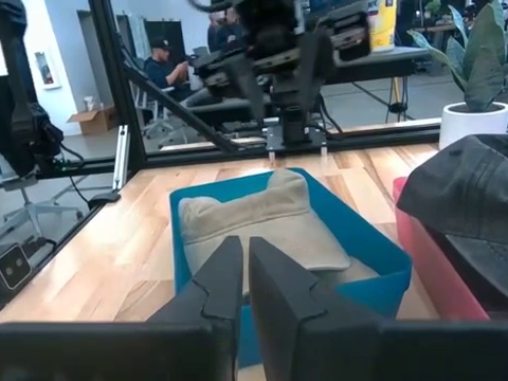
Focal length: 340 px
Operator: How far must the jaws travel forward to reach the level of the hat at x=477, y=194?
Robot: 0.163 m
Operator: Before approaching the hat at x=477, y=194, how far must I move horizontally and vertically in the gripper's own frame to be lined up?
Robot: Right by 0.204 m; down by 0.043 m
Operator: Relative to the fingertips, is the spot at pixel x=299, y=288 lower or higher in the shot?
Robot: Lower
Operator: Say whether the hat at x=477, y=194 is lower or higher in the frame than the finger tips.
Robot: Higher
